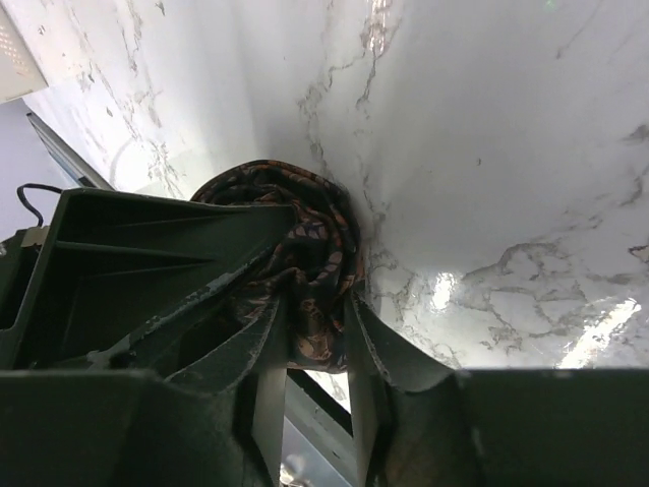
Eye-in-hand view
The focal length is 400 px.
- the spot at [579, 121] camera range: 7.6 centimetres
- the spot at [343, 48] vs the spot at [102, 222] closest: the spot at [343, 48]
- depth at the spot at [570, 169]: 8.2 centimetres
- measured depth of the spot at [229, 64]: 15.0 centimetres
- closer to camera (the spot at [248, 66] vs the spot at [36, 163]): the spot at [248, 66]
